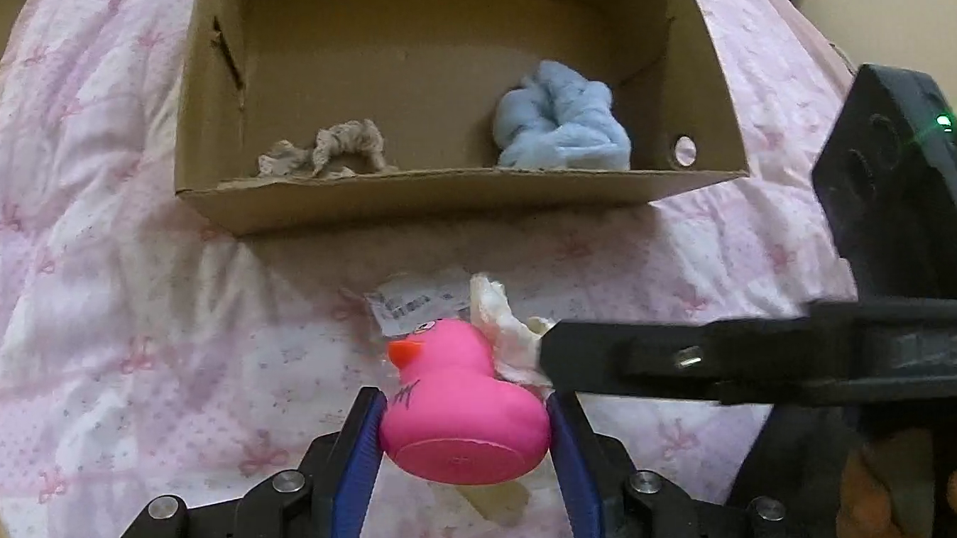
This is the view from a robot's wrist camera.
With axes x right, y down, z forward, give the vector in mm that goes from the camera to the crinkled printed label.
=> (-23, 8, 203)
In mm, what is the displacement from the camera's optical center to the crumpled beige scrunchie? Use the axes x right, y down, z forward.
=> (-77, -75, 228)
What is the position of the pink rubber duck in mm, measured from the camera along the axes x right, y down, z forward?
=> (-1, 29, 96)
